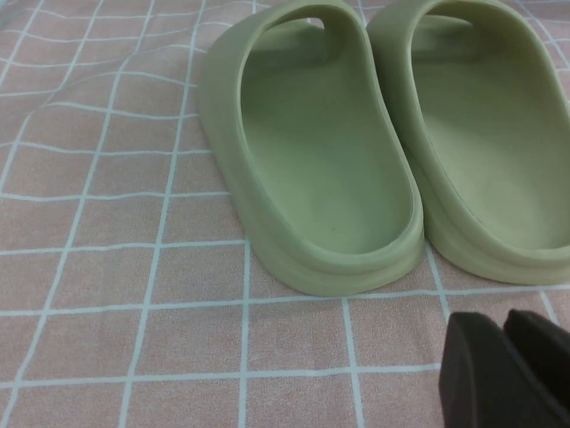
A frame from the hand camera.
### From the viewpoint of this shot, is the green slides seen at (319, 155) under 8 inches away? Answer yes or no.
no

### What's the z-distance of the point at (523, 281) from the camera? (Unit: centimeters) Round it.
about 26 centimeters

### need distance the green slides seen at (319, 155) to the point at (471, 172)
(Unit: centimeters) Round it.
about 9 centimeters

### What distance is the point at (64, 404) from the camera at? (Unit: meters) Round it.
about 0.23 meters

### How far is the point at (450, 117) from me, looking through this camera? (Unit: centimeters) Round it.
about 34 centimeters

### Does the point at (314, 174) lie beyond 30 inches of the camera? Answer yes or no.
no

